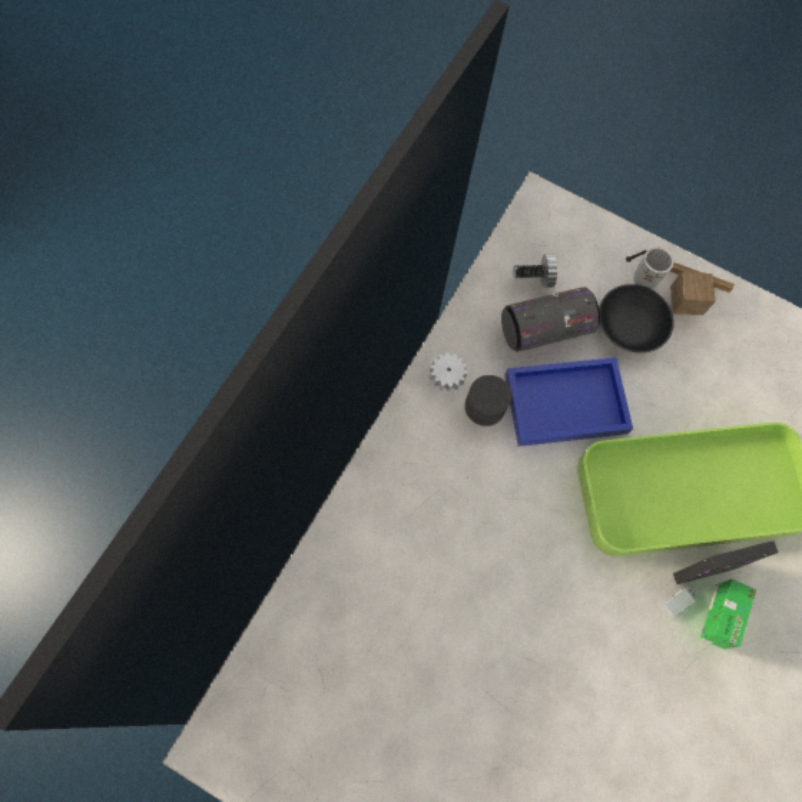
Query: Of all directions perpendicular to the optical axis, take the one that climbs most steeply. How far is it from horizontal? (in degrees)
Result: 21 deg
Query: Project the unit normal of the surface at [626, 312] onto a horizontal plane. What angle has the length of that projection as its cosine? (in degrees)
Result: 88 deg
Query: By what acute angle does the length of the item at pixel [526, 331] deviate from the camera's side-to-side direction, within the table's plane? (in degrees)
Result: 16 deg
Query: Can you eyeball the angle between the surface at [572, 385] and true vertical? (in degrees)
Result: 90 deg
